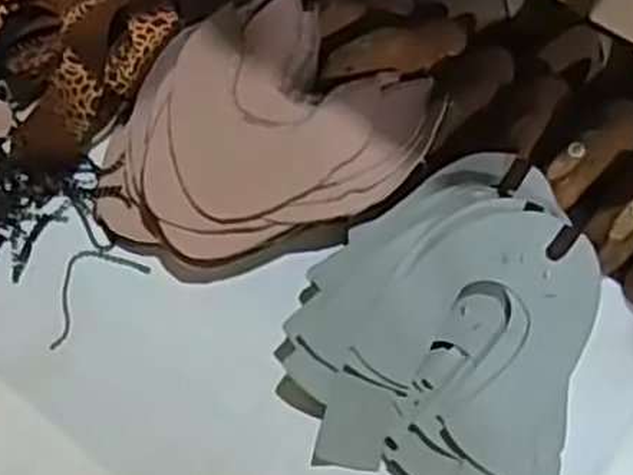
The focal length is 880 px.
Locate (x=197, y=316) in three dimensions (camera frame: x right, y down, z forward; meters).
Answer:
(-0.092, 0.061, 0.674)

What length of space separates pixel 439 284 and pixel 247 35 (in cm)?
26.4

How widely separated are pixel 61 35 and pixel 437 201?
319mm

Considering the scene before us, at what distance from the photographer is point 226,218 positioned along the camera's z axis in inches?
26.76

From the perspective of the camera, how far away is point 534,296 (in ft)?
2.02

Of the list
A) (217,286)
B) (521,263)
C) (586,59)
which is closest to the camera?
(521,263)

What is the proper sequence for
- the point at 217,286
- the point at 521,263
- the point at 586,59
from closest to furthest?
the point at 521,263 → the point at 217,286 → the point at 586,59

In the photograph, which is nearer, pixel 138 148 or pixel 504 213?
pixel 504 213

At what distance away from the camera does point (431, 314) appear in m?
0.64

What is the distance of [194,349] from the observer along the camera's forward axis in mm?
661

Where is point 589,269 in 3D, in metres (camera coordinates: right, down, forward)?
(0.183, 0.022, 0.615)

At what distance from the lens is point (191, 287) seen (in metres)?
0.69

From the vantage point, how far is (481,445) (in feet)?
2.00

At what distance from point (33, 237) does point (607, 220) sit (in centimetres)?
45.1

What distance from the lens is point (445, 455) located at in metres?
0.62

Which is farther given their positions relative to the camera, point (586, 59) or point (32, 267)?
point (586, 59)

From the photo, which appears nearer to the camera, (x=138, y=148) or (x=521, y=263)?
(x=521, y=263)

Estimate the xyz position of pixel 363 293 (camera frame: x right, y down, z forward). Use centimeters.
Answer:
(3.4, 4.1, 64.6)

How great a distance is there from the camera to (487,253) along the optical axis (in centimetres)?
62.7

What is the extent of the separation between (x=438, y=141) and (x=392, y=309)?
0.15 m

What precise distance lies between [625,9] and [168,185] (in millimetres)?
352

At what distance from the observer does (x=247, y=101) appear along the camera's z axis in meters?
0.72

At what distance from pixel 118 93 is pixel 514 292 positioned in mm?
345
